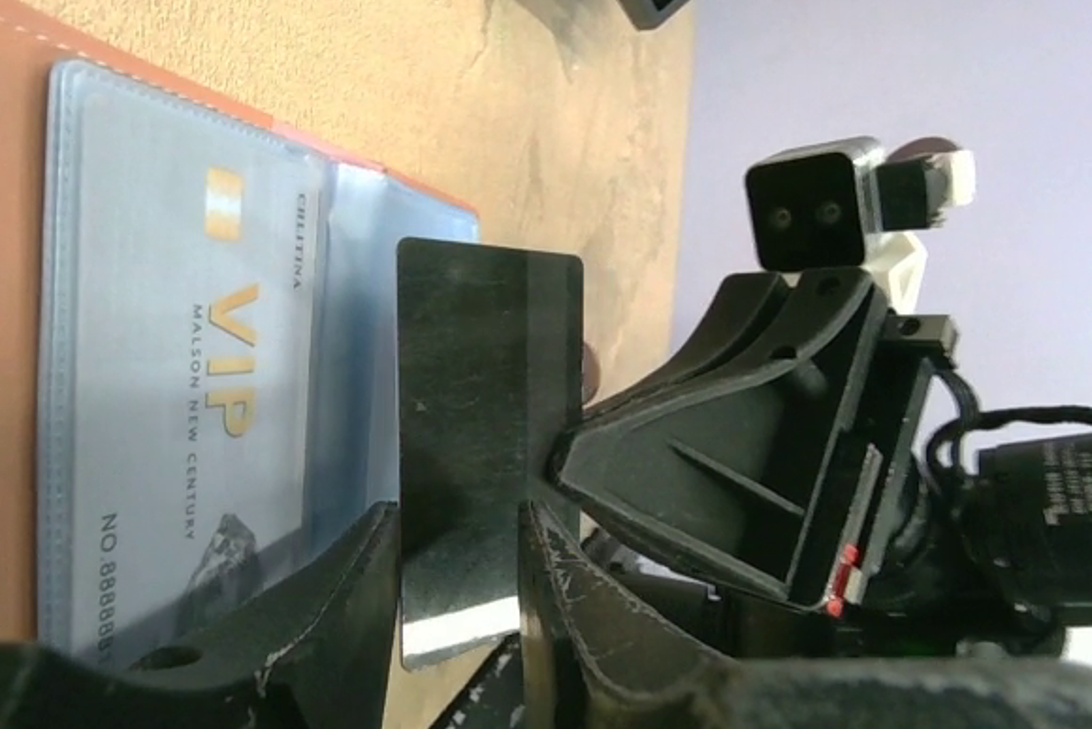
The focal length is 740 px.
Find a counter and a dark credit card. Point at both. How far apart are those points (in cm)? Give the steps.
Counter: at (452, 85), depth ≈ 21.1 cm
Dark credit card: at (484, 407), depth ≈ 15.7 cm
Difference across the image ≈ 9.2 cm
Depth difference = 21.1 - 15.7 = 5.4 cm
Distance = √(difference across the image² + depth difference²) = √(9.2² + 5.4²) = 10.7 cm
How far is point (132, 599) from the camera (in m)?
0.109
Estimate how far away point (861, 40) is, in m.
0.579
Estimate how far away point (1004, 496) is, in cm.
23.9
